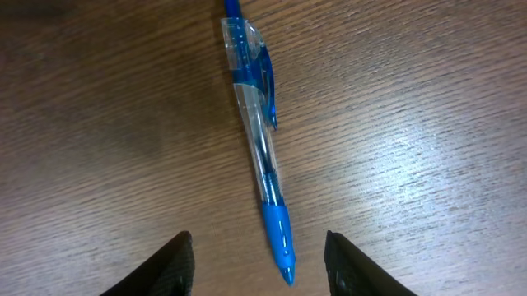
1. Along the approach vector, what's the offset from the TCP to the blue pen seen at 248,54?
36 mm
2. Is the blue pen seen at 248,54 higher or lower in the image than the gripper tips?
higher
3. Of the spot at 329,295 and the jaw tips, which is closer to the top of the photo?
the jaw tips
